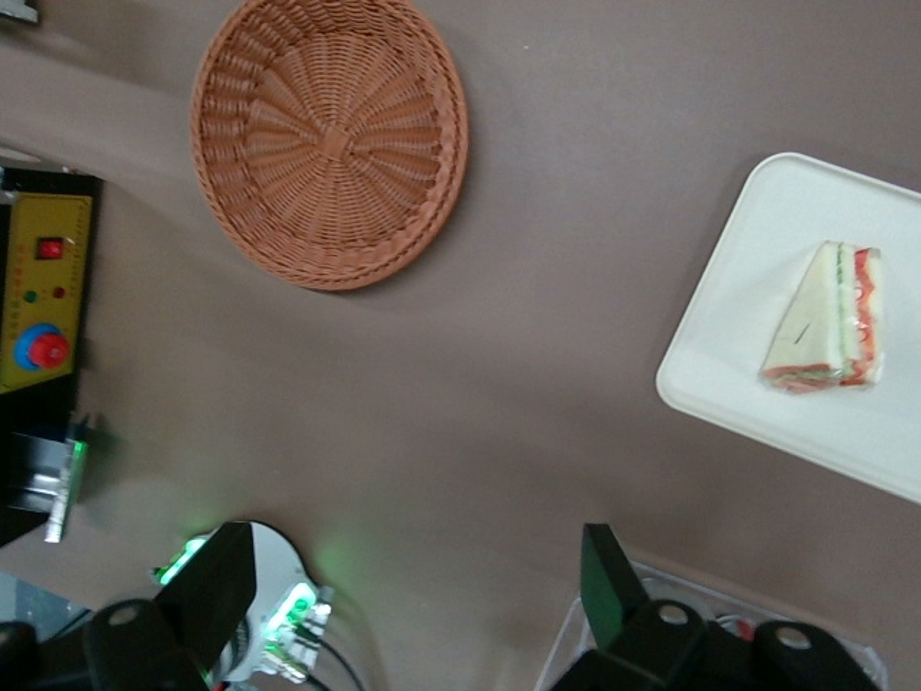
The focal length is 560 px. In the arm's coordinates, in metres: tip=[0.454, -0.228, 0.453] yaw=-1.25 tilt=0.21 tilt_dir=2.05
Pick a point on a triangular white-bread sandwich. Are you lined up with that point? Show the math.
Triangular white-bread sandwich: at (826, 341)
Where the gripper would land: (537, 319)
Offset right in the image ≈ 0.247 m
Offset up in the image ≈ 0.000 m
Image right, in the arm's axes = (cos(yaw), sin(yaw)) = (cos(-1.25), sin(-1.25)) = (0.315, -0.949)
Image up, in the arm's axes = (-sin(yaw), cos(yaw)) = (0.949, 0.315)
Move = offset right · image right + offset up · image up = 0.247 · (0.315, -0.949) + 0.000 · (0.949, 0.315) = (0.078, -0.234) m
Target = tip + move = (0.454, -0.228) + (0.078, -0.234) = (0.532, -0.462) m
Length of the move = √(0.078² + (-0.234)²) = 0.247 m
Lined up (within 0.02 m)? 0.247 ≥ 0.02, so no
